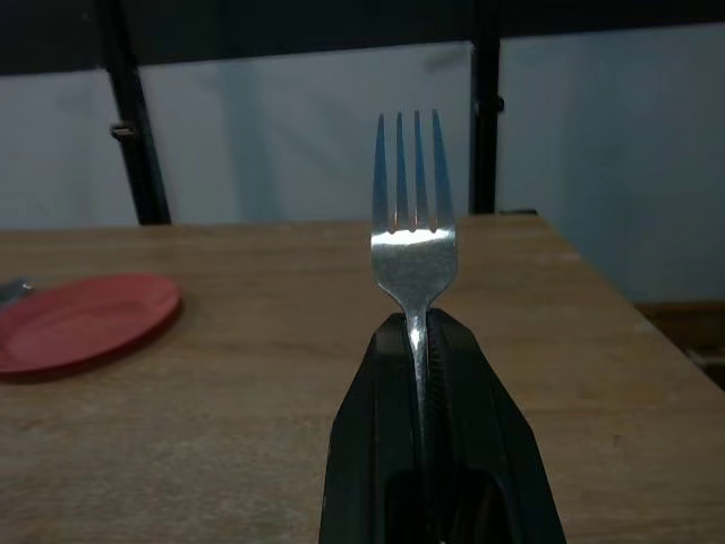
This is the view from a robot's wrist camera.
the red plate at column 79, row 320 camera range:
44.9cm
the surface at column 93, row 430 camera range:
30.1cm
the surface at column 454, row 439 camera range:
6.9cm
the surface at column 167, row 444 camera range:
28.1cm
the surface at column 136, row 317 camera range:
43.6cm
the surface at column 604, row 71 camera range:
85.0cm
